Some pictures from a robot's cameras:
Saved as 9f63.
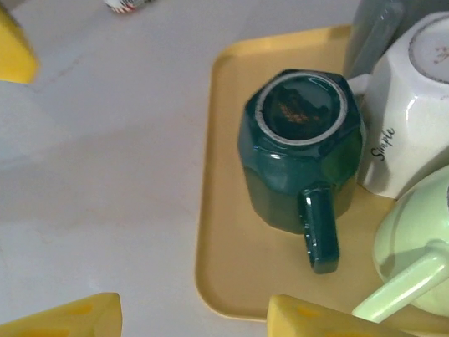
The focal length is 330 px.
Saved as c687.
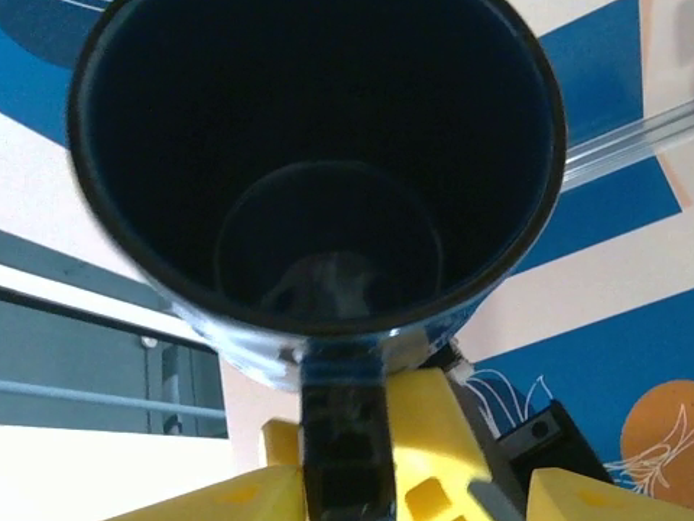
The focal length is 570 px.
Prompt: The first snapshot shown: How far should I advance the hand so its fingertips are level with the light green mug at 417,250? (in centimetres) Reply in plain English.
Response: Roughly 6.6 centimeters ahead of the tips.

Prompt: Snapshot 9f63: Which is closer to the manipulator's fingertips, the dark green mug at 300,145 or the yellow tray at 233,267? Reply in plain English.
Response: Pretty sure it's the dark green mug.

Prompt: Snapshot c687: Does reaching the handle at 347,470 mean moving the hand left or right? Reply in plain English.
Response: It's left for the handle at 347,470.

